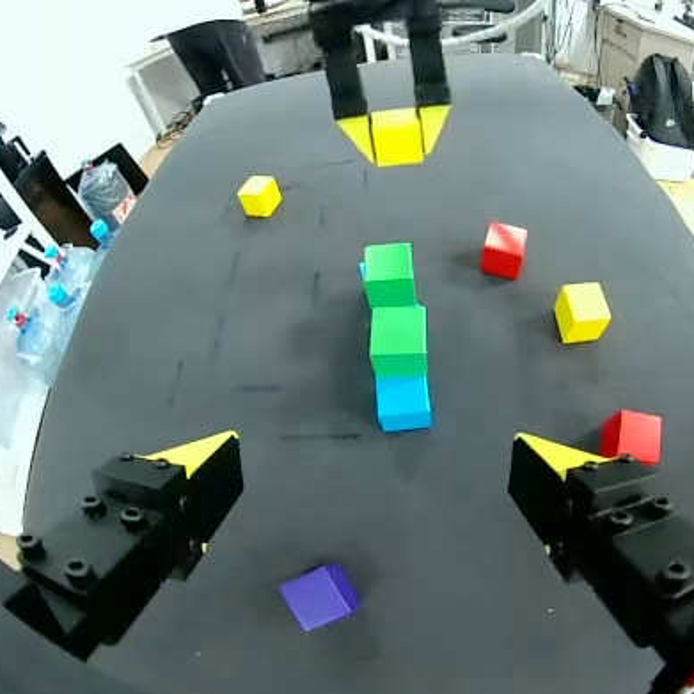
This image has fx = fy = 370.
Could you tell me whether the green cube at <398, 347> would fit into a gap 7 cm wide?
yes

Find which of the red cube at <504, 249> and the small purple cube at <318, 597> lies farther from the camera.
The red cube.

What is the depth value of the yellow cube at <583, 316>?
Somewhere near 21.8 cm.

